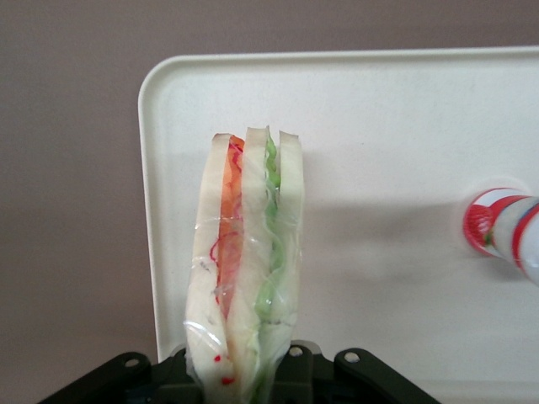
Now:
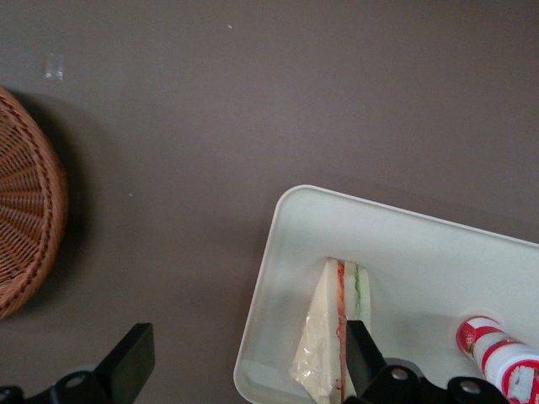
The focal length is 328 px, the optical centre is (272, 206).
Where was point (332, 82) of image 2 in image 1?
out of view
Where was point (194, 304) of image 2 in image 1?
[79, 289]
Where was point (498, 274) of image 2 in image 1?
[504, 117]
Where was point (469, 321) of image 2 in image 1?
[477, 201]
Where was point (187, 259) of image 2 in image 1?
[47, 228]
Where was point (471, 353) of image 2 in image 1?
[491, 244]
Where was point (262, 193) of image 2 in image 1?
[119, 96]
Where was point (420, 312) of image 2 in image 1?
[402, 209]
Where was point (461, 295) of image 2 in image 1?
[455, 165]
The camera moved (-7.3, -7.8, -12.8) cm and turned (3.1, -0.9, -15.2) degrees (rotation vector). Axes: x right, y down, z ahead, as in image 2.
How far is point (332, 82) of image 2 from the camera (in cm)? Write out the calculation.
In image 1: out of view, so can't triangulate
Depth by eye ≈ 35.2 cm
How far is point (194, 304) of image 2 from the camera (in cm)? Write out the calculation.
In image 1: (79, 289)
Lens distortion: small
With the camera's turn undone = (79, 289) rotated by (-3.1, 0.9, 15.2) degrees = (66, 254)
Disparity in x = 66 − 194 = -128 px
Pixels from centre = 66 − 272 = -206 px
Depth = (focal length × move right − pixels from centre × move ahead) / disparity = (328 × (-7.3) − (-206) × (-12.8)) / (-128) = (-2394.4 − 2636.8) / (-128) = -5031.2 / (-128) = 39.3 cm
